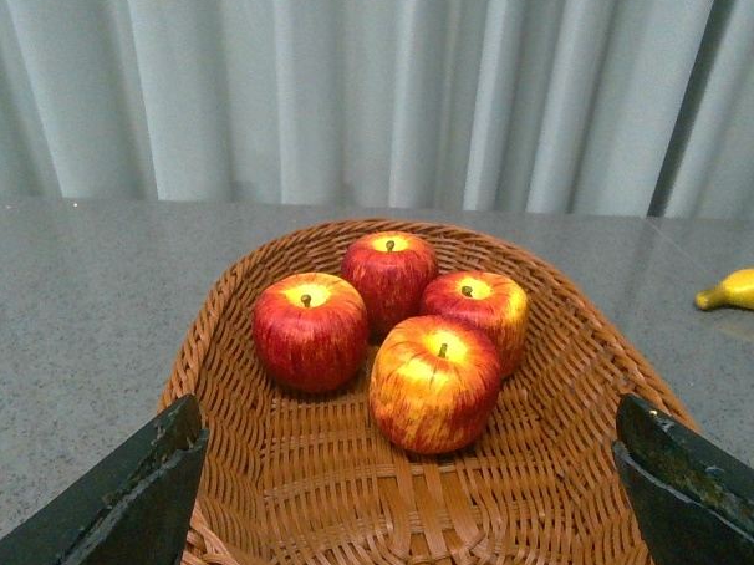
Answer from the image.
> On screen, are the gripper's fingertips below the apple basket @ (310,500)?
no
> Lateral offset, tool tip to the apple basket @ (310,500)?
left: 31mm
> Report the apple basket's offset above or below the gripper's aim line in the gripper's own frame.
down: 139mm
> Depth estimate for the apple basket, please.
244mm
